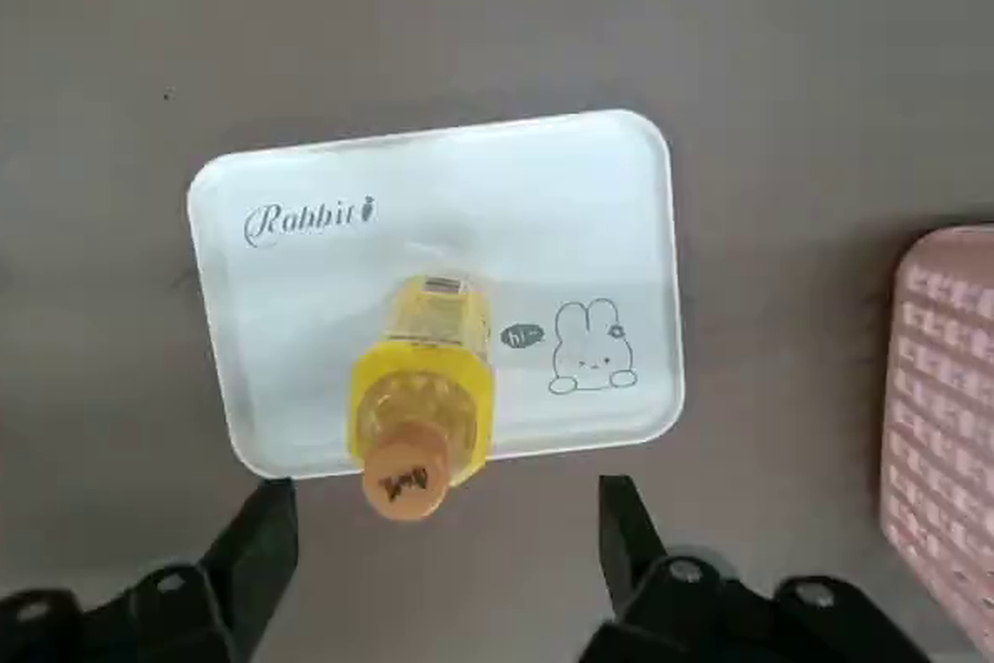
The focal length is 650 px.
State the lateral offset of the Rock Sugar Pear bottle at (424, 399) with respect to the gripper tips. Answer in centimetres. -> 1.6 cm to the left
